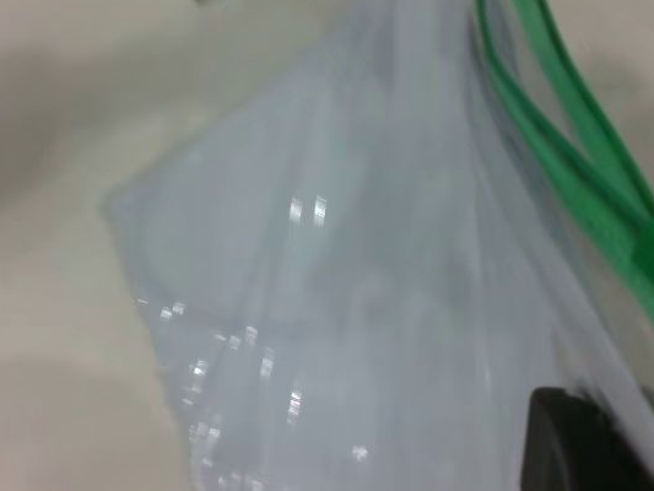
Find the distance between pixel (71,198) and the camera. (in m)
The depth is 0.388 metres.
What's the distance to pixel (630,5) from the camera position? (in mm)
Its depth is about 310 millimetres.
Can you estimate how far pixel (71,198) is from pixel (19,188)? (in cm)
Around 4.1 centimetres.
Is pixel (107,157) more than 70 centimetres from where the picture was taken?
no
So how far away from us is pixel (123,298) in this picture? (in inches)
The camera is 13.8 inches from pixel (123,298).
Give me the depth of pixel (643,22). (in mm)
Somewhere near 305 millimetres.
